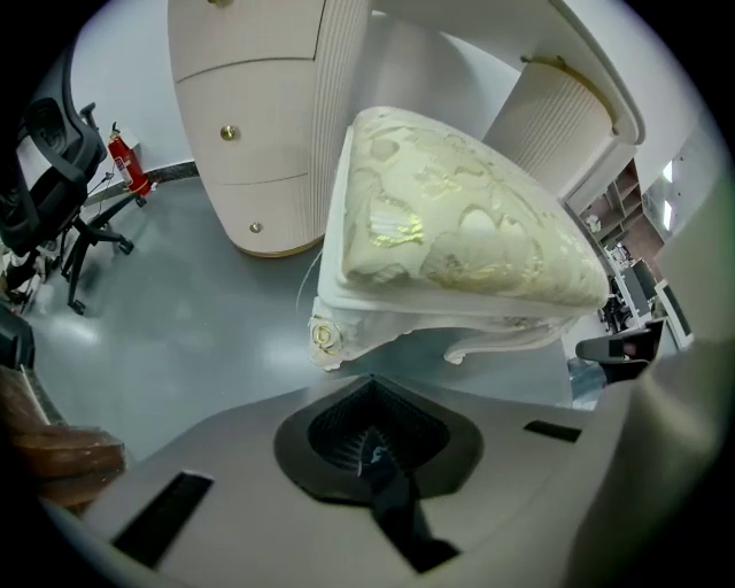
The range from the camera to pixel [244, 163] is 21.6 centimetres.
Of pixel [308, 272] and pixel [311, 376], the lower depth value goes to pixel [311, 376].
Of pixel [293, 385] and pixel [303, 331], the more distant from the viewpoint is pixel [303, 331].
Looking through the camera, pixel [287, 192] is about 30.0 centimetres away.
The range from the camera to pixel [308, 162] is 27.3 centimetres.
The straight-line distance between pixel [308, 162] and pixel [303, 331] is 36.7 centimetres.
